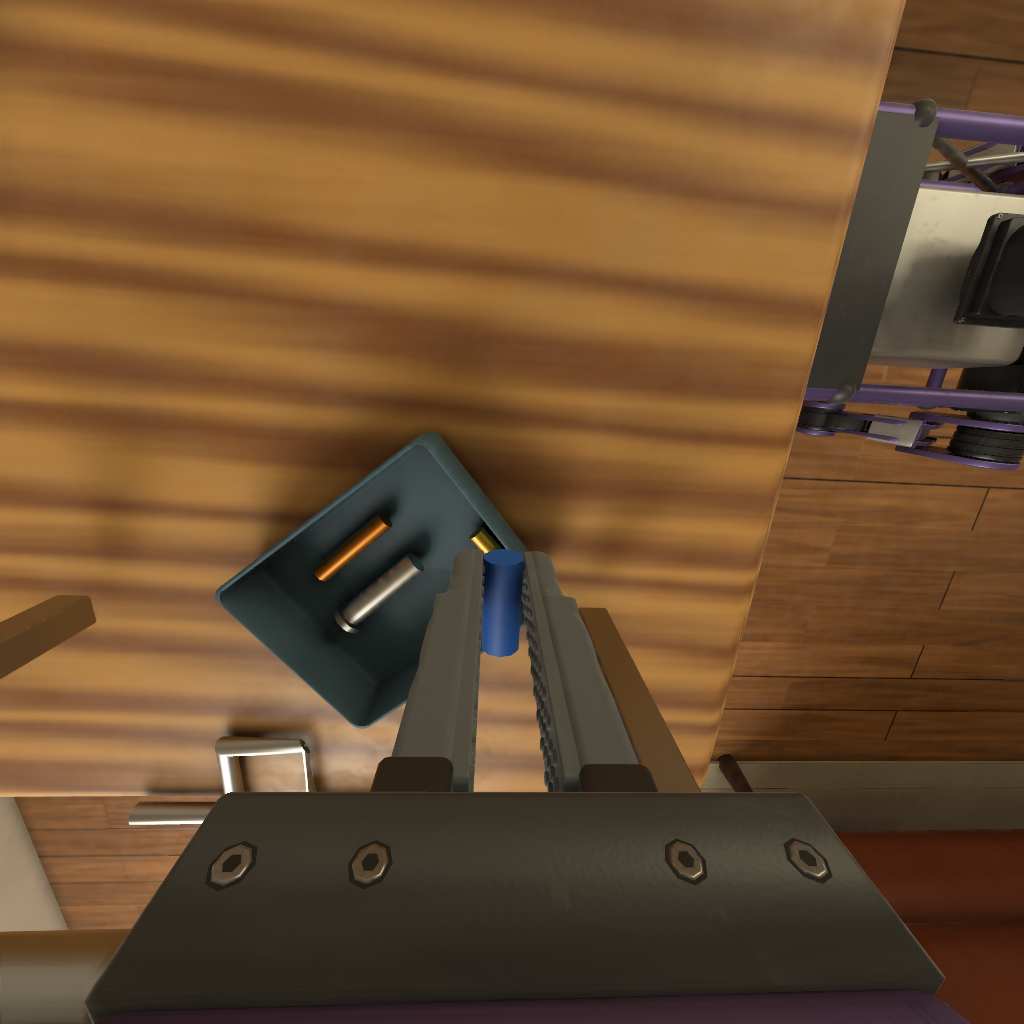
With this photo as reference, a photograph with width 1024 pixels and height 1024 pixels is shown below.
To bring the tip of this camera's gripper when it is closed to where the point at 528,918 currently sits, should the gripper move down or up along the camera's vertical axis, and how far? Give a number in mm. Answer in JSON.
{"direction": "down", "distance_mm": 19}

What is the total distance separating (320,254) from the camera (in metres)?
0.226

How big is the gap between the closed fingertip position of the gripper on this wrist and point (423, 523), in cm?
12.1

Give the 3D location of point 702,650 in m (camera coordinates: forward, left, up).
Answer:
(0.317, -0.150, -0.109)

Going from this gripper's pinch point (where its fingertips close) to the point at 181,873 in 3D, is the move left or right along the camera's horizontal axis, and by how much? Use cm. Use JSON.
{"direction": "left", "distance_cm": 3.2}

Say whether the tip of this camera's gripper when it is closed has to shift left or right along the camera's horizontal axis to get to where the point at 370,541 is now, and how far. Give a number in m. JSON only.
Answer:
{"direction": "left", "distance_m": 0.088}

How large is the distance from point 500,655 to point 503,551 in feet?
0.136

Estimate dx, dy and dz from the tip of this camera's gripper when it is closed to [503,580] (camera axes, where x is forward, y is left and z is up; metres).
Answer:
(-0.016, -0.001, -0.002)

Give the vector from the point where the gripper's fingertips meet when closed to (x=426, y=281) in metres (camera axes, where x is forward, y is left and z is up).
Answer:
(0.066, 0.046, 0.157)

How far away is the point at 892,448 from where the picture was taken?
1175mm

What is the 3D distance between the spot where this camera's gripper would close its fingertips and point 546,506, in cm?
11.6

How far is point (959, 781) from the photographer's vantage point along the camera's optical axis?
1.572 metres

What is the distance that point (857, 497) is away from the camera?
3.987 ft

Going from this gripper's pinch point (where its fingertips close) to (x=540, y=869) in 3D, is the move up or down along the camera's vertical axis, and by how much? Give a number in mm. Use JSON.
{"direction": "down", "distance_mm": 18}

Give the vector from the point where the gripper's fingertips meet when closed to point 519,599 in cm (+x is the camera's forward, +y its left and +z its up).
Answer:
(-0.9, -0.7, -1.1)

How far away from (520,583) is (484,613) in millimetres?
19

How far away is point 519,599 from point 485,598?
0.013m

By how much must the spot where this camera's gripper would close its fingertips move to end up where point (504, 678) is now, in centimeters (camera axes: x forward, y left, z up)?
(15.0, 0.2, -10.7)

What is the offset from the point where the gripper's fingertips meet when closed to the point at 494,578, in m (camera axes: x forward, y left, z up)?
(-0.015, 0.003, -0.001)

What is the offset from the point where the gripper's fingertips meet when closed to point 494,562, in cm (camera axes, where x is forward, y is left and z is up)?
(-1.6, 0.3, 0.5)
